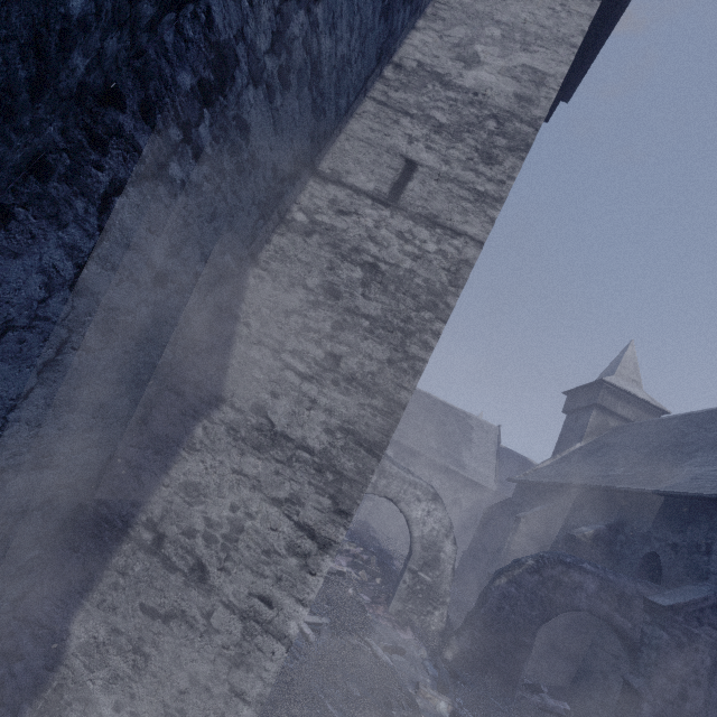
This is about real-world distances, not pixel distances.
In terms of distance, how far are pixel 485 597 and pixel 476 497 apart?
20.9 meters

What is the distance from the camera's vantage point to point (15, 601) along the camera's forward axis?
334cm

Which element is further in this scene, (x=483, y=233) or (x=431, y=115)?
(x=431, y=115)

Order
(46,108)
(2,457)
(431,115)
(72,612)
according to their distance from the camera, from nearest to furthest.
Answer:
(46,108) < (2,457) < (72,612) < (431,115)

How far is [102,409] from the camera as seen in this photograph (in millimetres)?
3285

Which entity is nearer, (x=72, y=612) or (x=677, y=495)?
(x=72, y=612)

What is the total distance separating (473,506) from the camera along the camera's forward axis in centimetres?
2903

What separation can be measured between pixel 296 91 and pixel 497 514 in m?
23.1

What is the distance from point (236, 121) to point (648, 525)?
50.4ft

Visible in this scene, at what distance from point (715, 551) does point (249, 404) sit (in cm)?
1255

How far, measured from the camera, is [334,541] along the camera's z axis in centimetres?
362

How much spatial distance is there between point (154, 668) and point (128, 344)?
9.80 feet

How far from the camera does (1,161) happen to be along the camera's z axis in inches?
66.9

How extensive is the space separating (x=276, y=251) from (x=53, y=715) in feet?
16.5

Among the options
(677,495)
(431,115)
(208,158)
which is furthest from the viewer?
(677,495)

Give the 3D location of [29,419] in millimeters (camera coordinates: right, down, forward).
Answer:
(-2438, 453, 2658)

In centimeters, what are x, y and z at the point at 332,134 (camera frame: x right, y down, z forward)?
(-36, -310, 496)

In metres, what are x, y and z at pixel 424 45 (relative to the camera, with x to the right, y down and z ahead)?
(1.04, -4.97, 5.70)

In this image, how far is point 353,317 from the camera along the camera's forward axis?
4.33m

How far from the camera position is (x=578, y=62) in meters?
8.41

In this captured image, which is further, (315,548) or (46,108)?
(315,548)

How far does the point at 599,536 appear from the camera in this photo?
1284cm

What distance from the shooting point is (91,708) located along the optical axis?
3.21 m
